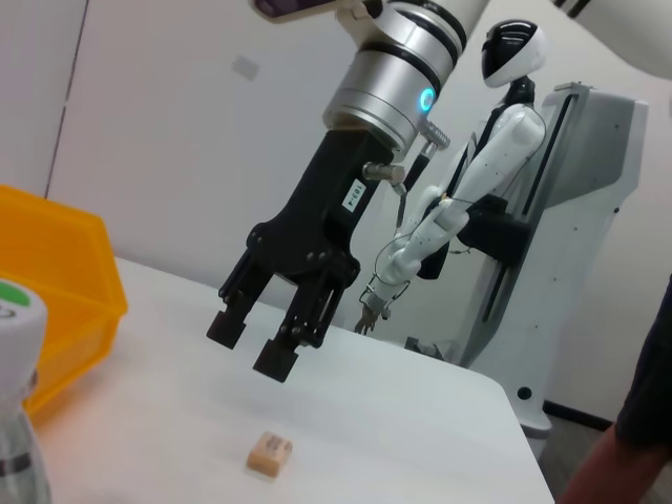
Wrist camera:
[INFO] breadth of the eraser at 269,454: 0.023m.
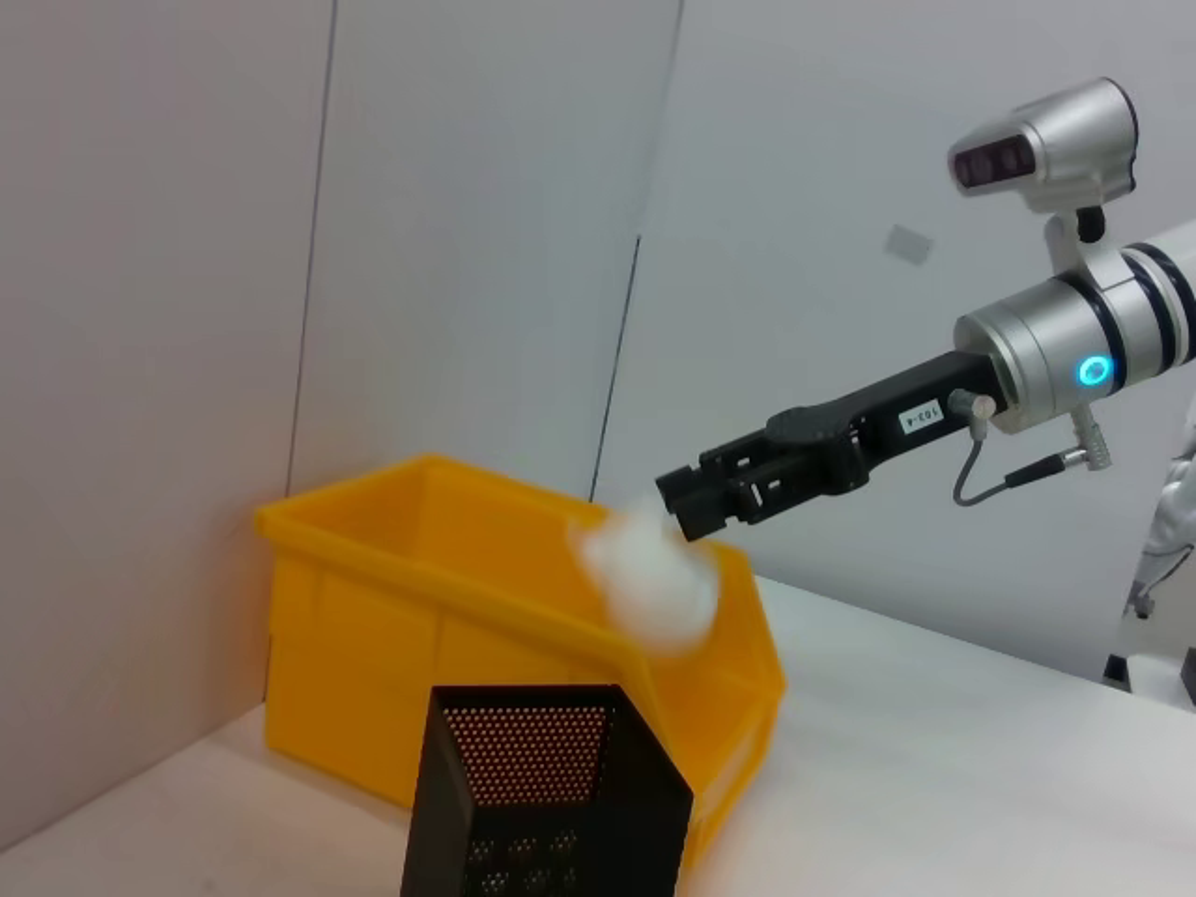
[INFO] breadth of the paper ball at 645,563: 0.055m.
